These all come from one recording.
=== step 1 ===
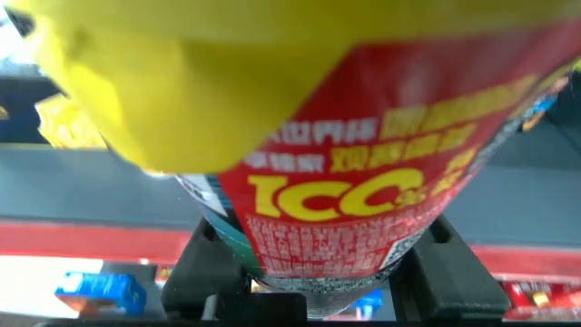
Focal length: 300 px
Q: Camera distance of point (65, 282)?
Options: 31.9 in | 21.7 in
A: 21.7 in
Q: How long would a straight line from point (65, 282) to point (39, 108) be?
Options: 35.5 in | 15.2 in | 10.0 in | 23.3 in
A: 15.2 in
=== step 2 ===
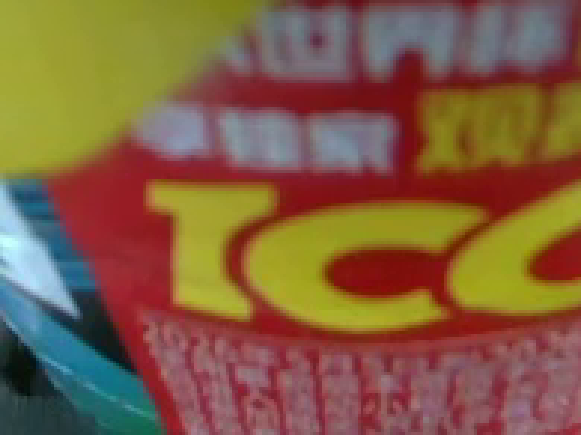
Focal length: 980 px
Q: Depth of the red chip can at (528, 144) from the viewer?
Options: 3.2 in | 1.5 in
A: 1.5 in
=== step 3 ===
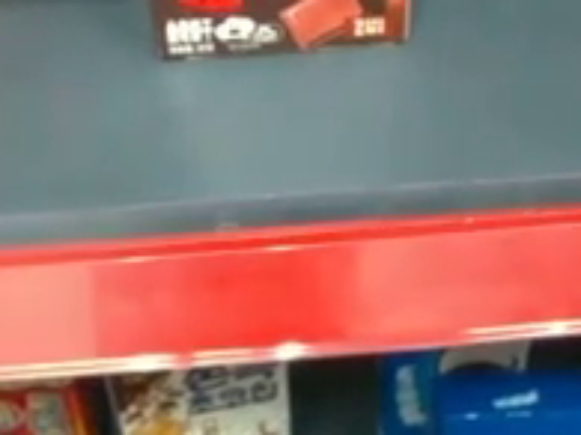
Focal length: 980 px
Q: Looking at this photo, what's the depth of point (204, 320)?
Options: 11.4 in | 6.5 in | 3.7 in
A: 11.4 in
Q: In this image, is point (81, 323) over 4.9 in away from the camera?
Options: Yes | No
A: Yes
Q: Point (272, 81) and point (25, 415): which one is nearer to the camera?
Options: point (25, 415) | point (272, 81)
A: point (272, 81)
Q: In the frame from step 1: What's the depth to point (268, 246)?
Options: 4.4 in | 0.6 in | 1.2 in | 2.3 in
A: 2.3 in
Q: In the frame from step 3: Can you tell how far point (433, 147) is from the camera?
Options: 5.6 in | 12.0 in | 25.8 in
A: 12.0 in
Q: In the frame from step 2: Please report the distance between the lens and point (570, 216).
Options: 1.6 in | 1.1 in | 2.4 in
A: 1.6 in
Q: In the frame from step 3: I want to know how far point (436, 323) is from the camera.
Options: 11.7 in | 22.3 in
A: 11.7 in
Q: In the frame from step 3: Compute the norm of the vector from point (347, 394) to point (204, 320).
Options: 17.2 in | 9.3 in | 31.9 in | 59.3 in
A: 17.2 in
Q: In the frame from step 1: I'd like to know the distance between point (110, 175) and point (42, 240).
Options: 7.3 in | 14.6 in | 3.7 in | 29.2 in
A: 3.7 in
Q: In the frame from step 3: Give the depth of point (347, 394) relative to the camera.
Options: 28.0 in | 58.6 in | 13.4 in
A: 28.0 in
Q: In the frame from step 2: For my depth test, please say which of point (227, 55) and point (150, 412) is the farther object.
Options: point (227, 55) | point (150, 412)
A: point (150, 412)
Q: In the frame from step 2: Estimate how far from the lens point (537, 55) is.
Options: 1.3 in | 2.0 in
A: 1.3 in
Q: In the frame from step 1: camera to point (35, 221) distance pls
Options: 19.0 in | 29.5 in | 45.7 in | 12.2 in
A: 12.2 in
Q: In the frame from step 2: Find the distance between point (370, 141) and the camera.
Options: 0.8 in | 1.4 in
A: 1.4 in
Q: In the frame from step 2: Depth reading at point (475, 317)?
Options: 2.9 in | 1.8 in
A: 1.8 in
